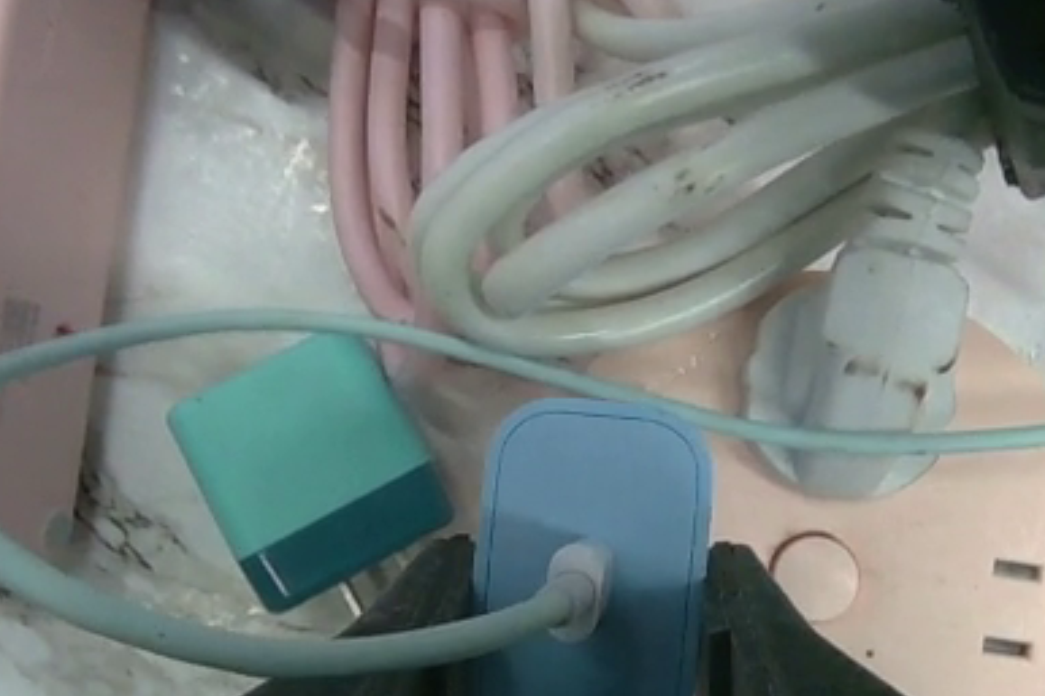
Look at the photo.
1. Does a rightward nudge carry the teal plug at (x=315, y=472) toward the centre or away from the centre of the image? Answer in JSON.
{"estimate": "toward the centre"}
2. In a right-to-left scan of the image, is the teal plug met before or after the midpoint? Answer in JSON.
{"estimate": "after"}
